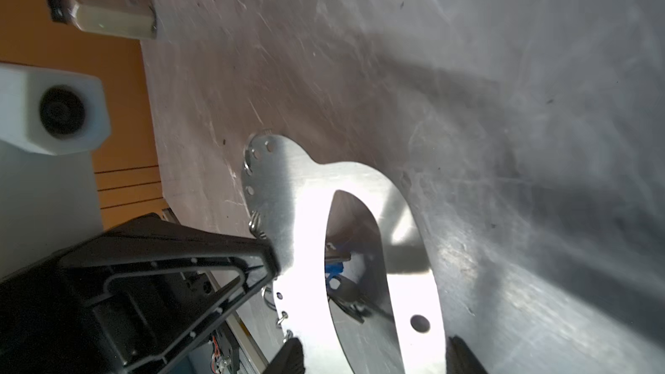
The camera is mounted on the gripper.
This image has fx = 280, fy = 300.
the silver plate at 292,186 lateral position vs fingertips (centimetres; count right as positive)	-3.4
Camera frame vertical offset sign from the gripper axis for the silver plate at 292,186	up
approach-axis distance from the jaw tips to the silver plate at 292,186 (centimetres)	5.0
